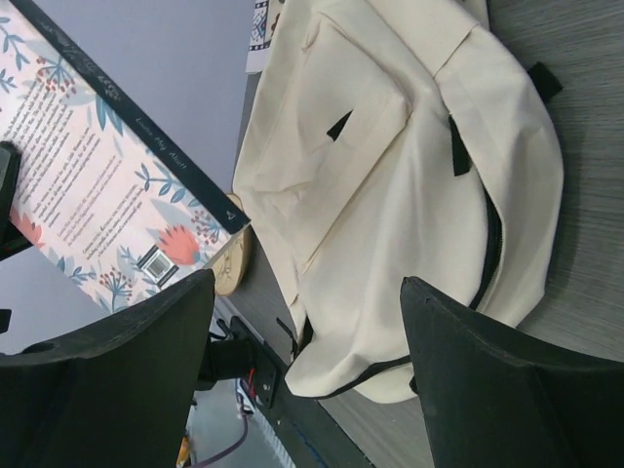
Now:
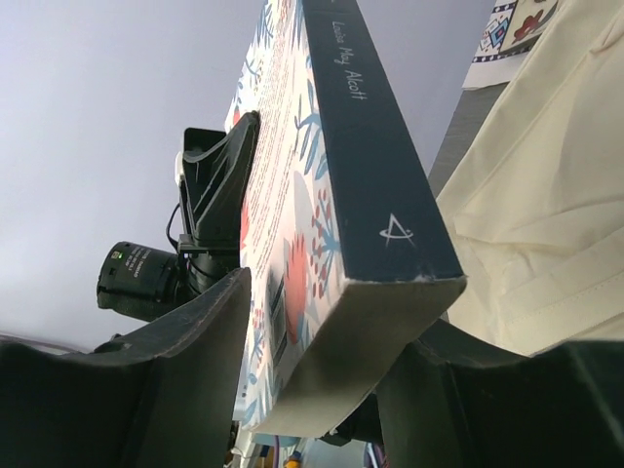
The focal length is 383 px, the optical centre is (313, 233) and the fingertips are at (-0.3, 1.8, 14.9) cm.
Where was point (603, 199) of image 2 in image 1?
[321, 145]
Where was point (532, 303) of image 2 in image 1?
[300, 222]
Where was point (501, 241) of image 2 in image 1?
[283, 188]
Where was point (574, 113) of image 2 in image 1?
[300, 91]
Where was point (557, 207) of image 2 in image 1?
[304, 155]
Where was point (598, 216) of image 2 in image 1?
[320, 156]
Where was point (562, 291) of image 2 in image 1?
[311, 207]
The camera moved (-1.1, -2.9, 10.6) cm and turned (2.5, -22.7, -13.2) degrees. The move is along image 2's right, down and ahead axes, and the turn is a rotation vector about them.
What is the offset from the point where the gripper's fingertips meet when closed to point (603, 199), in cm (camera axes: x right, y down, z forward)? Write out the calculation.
In image 1: (321, 145)
Lens distortion: small
Without the rotation = (321, 145) rotated by (-2.5, 22.7, 13.2) degrees = (501, 178)
Shift in x = 501 - 603 = -102 px
Pixels from centre = 501 - 313 = 188 px
Depth = (focal length × move right - pixels from centre × move ahead) / shift = (383 × (-1.1) - 188 × 10.6) / (-102) = (-421.3 - 1992.8) / (-102) = -2414.1 / (-102) = 23.7 cm
Right of the camera ≈ 18.2 cm
Down from the camera ≈ -2.1 cm
Offset = (right, down, depth) - fingertips = (18.2, -2.1, 23.7) - (-0.3, 1.8, 14.9) = (18.5, -3.9, 8.8) cm
Between the fingers? no
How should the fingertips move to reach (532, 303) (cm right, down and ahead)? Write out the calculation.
In image 1: (300, 222)
Lens distortion: small
Without the rotation = (300, 222) rotated by (-2.5, 22.7, 13.2) degrees = (458, 254)
Shift in x = 458 - 532 = -74 px
Pixels from centre = 458 - 313 = 145 px
Depth = (focal length × move right - pixels from centre × move ahead) / shift = (383 × (-1.1) - 145 × 10.6) / (-74) = (-421.3 - 1537) / (-74) = -1958.3 / (-74) = 26.5 cm
Right of the camera ≈ 15.4 cm
Down from the camera ≈ 4.9 cm
Offset = (right, down, depth) - fingertips = (15.4, 4.9, 26.5) - (-0.3, 1.8, 14.9) = (15.7, 3.1, 11.6) cm
Between the fingers? no
